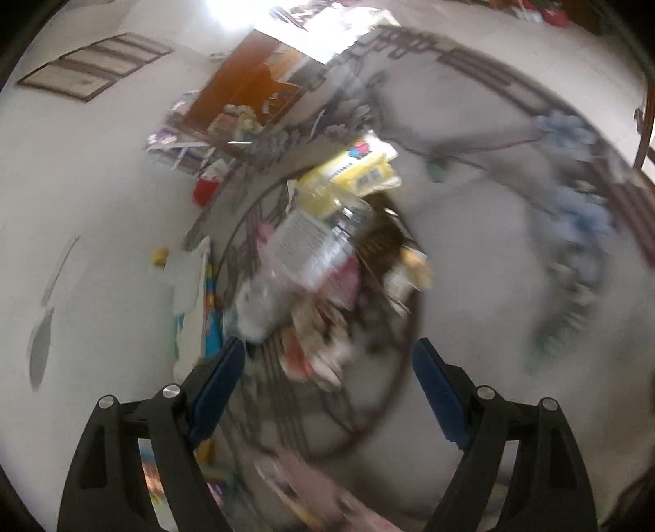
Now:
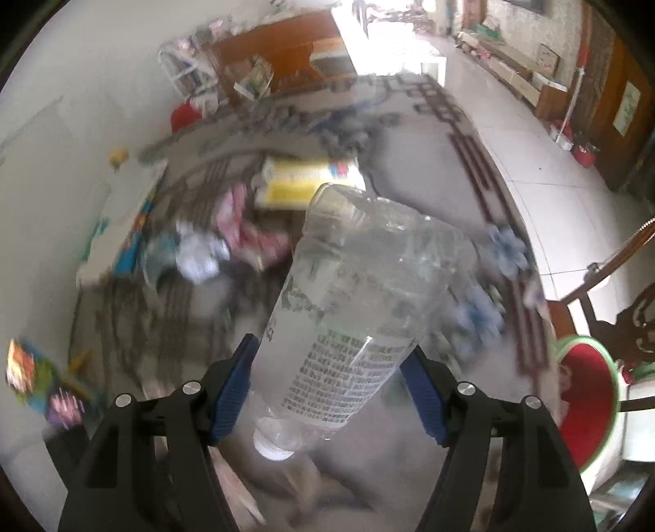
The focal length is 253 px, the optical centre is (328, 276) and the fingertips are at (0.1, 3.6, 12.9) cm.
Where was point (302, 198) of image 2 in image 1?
[342, 197]
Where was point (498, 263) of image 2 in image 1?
[568, 151]
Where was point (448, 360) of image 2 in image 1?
[577, 290]
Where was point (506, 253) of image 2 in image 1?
[568, 137]
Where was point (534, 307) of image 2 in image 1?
[627, 181]
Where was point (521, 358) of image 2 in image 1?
[643, 246]
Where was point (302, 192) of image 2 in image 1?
[340, 189]
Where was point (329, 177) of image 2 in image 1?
[355, 161]
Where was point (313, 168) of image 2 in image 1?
[336, 163]
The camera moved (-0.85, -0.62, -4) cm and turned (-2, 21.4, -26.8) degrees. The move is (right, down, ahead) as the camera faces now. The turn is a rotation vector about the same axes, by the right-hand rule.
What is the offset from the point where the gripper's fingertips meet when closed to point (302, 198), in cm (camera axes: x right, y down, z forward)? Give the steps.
Same point in image 1: (342, 197)
Lens distortion: small
Without the rotation = (342, 197) rotated by (2, -21.4, 26.8) degrees = (287, 179)
Disparity in y = 179 − 198 = -19 px
Pixels from centre = 179 − 276 = -97 px
Depth = (focal length × move down − pixels from centre × move ahead) / disparity = (253 × (-0.62) − (-97) × (-4)) / (-19) = (-156.86 − 388) / (-19) = -544.86 / (-19) = 28.7 cm
Right of the camera ≈ -3.1 cm
Down from the camera ≈ -9.1 cm
From the fingertips = (right, down, depth) − fingertips = (-3.1, -9.1, 28.7) − (0.1, 3.6, 12.9) = (-3.2, -12.7, 15.8) cm
Between the fingers? no
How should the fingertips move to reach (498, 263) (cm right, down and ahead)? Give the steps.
Same point in image 1: (568, 151)
Lens distortion: too large to triangulate
Depth ≈ 22.8 cm
Right of the camera ≈ 18.4 cm
Down from the camera ≈ -1.3 cm
From the fingertips = (right, down, depth) − fingertips = (18.4, -1.3, 22.8) − (0.1, 3.6, 12.9) = (18.3, -4.9, 9.9) cm
Between the fingers? no
